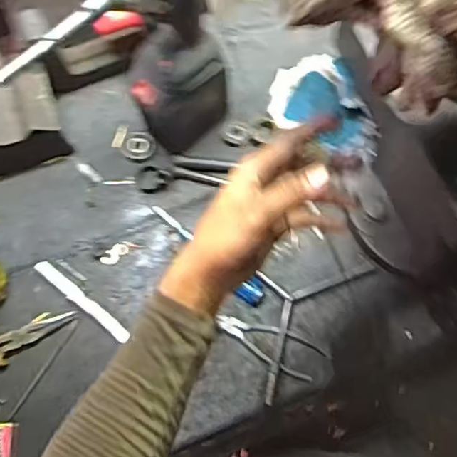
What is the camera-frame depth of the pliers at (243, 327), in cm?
71.3
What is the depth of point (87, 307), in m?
0.739
